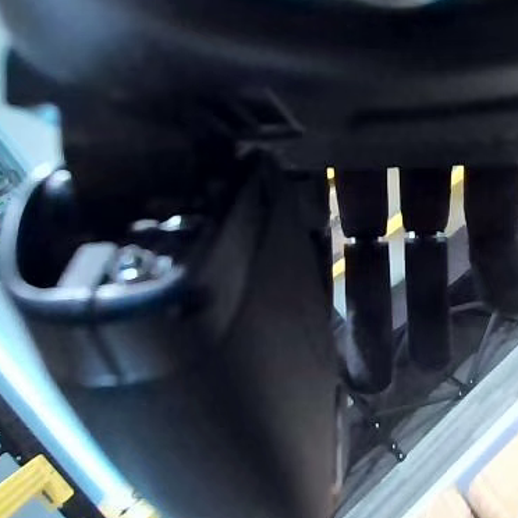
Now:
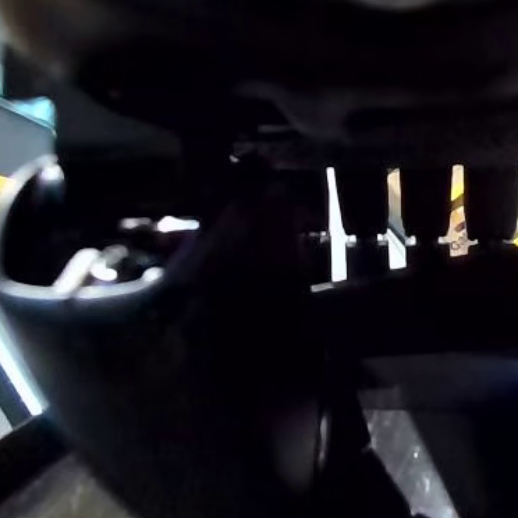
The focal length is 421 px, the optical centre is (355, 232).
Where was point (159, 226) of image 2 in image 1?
moved
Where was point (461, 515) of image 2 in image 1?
out of view
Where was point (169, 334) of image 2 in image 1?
on the gripper
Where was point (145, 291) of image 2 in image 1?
moved
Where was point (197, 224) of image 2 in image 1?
moved
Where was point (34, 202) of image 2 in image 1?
on the gripper
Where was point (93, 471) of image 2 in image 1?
on the gripper
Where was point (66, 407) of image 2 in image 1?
on the gripper
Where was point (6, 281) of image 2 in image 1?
on the gripper
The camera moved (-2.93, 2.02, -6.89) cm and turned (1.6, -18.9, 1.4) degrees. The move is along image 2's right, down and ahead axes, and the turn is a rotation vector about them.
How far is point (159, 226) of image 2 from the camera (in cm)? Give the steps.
Match in image 1: it moved, so can't triangulate
Depth ~ 4.7 cm
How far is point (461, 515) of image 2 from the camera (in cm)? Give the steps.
Match in image 1: out of view, so can't triangulate
Depth ~ 6.2 cm
